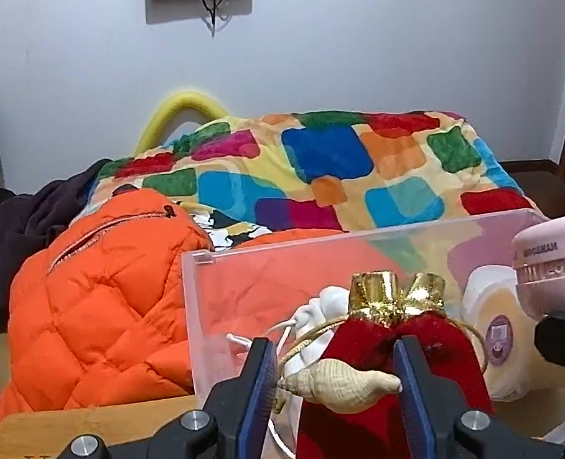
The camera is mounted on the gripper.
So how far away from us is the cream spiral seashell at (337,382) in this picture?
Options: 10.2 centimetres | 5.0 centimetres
10.2 centimetres
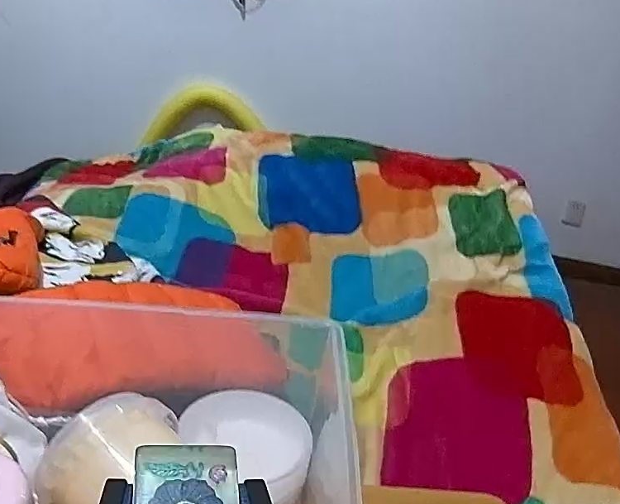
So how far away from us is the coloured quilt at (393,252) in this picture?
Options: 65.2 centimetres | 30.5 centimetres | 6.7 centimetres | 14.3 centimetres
65.2 centimetres
